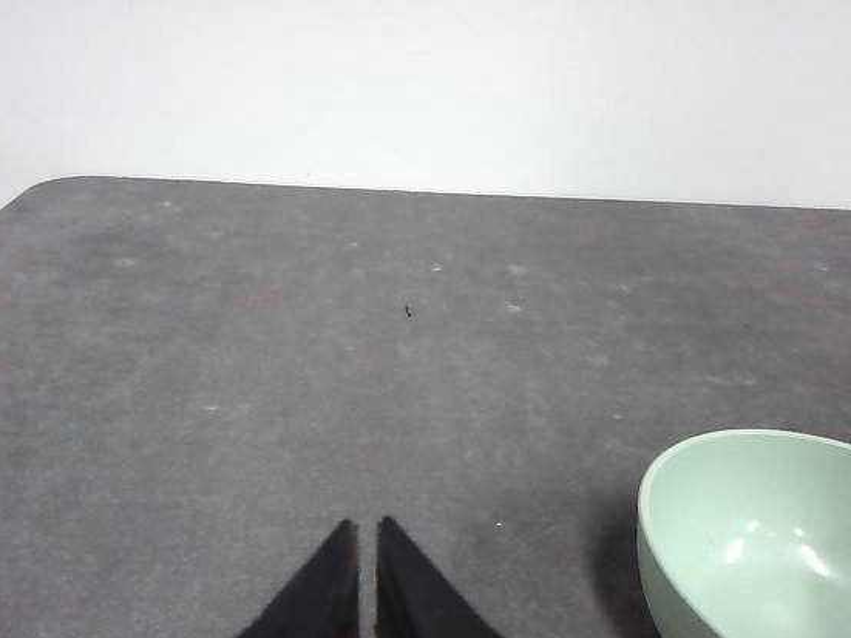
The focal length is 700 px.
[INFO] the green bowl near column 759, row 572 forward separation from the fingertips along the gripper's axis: 0.133 m.
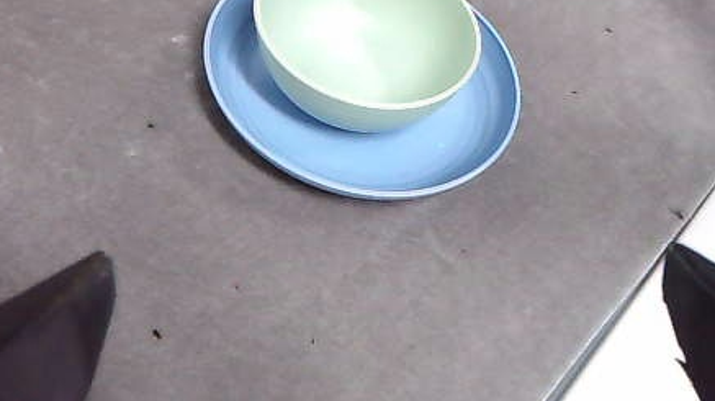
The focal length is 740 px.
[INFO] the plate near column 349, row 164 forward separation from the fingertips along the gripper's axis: 0.286 m.
